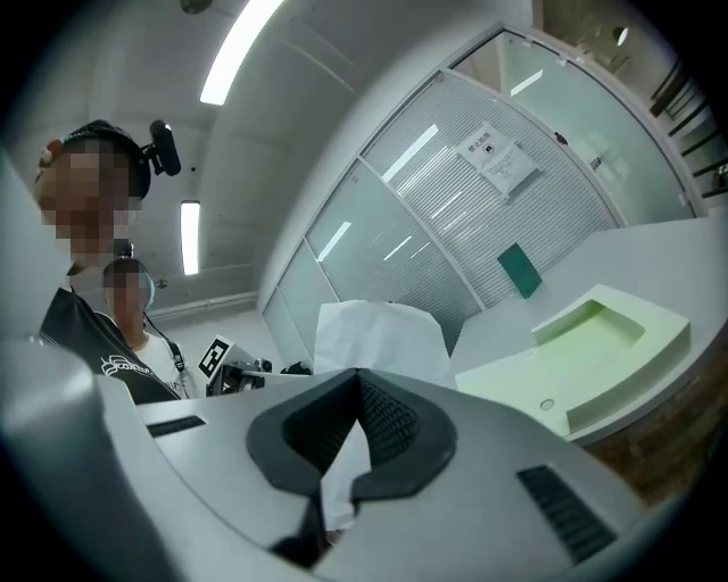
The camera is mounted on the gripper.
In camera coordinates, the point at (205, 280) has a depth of 275.7 cm.
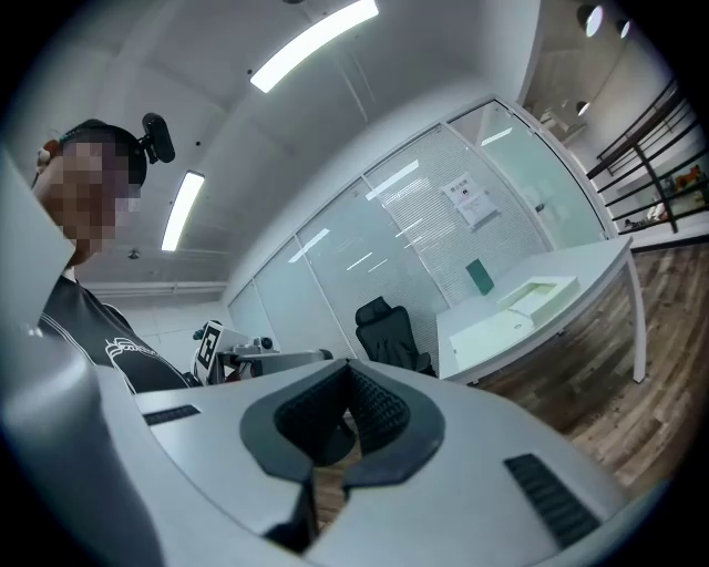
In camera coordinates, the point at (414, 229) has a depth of 153.5 cm.
